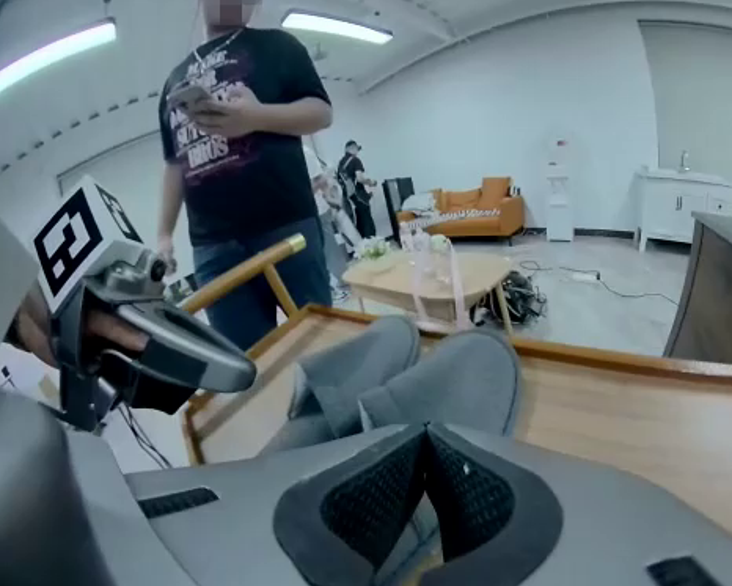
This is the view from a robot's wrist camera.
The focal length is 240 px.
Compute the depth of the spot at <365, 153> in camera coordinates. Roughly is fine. 3.9 metres
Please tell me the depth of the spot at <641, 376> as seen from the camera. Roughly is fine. 0.1 metres
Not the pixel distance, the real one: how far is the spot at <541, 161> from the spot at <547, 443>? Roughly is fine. 3.2 metres
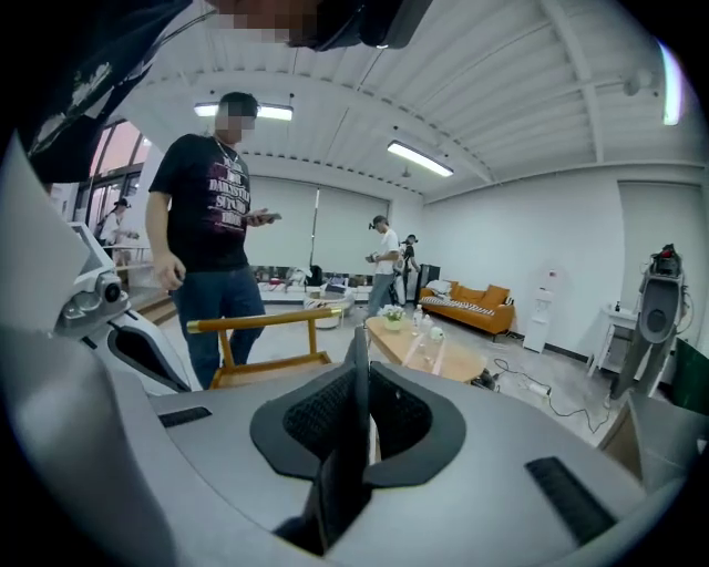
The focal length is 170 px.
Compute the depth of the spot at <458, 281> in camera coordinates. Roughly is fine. 3.3 metres
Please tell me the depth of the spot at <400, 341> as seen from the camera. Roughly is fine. 1.1 metres
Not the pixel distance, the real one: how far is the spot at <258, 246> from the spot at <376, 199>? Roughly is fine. 2.8 metres
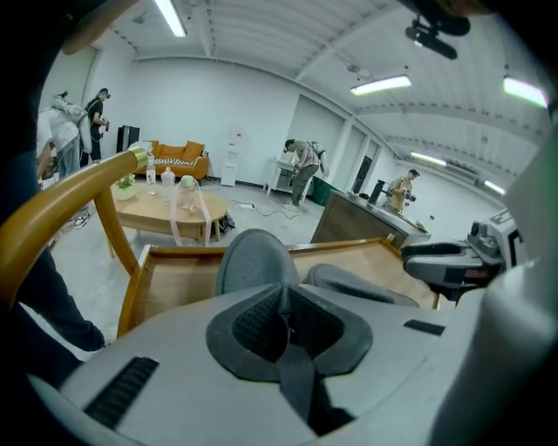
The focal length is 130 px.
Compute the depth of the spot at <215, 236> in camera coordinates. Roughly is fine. 1.1 metres
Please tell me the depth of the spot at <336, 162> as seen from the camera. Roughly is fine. 3.5 metres
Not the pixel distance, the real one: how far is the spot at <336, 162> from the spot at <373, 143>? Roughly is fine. 1.9 metres
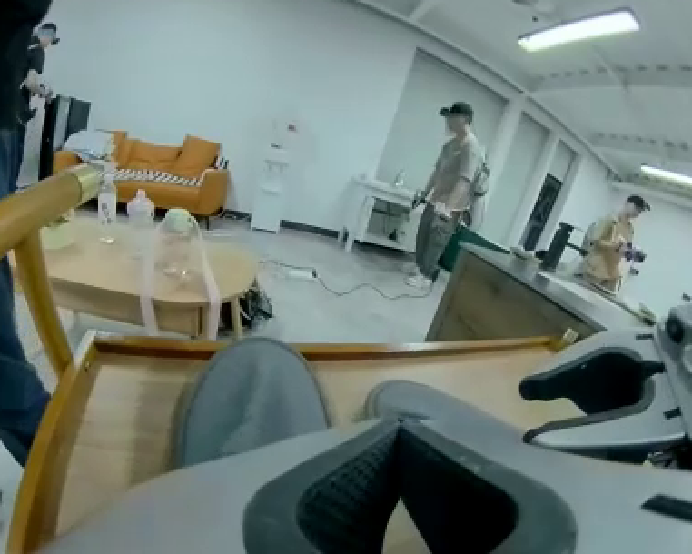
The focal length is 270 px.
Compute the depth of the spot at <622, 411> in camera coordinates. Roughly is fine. 0.1 metres
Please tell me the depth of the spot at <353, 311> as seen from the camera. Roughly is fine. 1.8 metres
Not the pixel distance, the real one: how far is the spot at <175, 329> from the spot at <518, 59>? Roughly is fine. 4.1 metres
